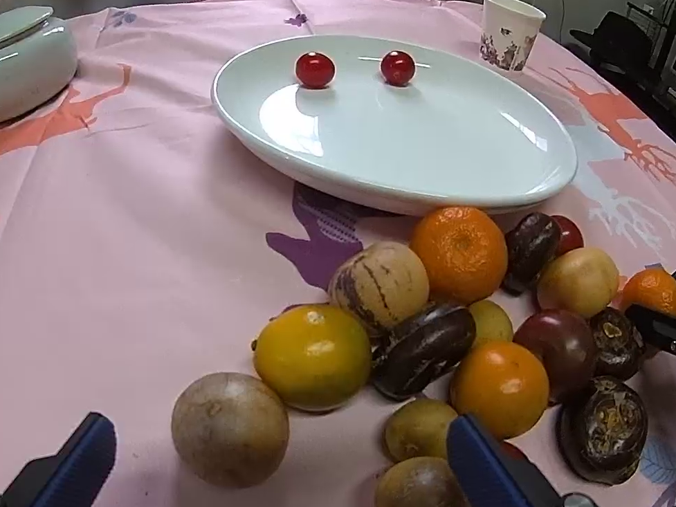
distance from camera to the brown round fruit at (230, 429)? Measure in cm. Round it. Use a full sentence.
Measured from the camera, the brown round fruit at (230, 429) is 13 cm away.
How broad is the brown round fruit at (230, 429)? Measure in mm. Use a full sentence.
In reality, the brown round fruit at (230, 429) is 40 mm wide.
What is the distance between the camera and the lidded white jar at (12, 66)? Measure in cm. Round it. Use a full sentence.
The range from the camera to the lidded white jar at (12, 66) is 27 cm.
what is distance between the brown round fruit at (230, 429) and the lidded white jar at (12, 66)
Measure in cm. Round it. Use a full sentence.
Going straight from the brown round fruit at (230, 429) to the lidded white jar at (12, 66) covers 35 cm.
